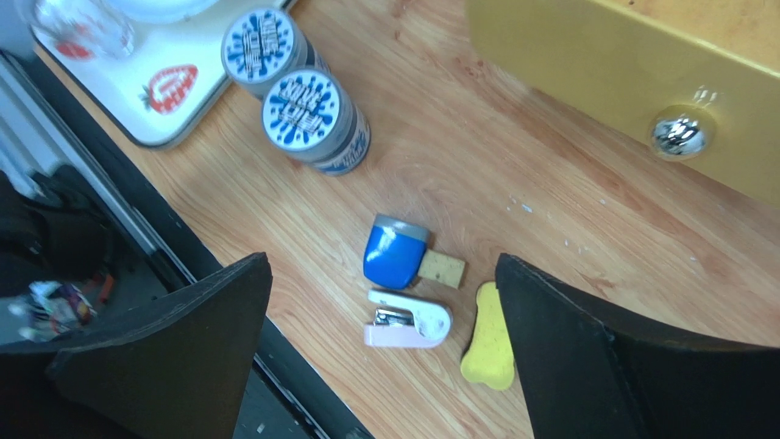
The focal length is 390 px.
Operator: If you widened the canvas to add room next to the round canister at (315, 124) on the side away from the chrome knob, which edge would you extend, right or left?
Robot: Left.
Operator: In a depth map coloured red for near and blue for far, would the chrome knob be bluer than the round canister?
Robot: No.
Operator: Which way, left or right, would the round canister travel in the picture if someone kicked it straight away from the chrome knob?
Robot: Left.
Operator: When rendering a z-buffer whose values increase with distance from the camera, which has the larger value, the round canister or the chrome knob?
Robot: The round canister.
Operator: If this photo were flipped left to right, which half would the part of the yellow drawer at (637, 60) appear in, left or right?
Robot: Left.
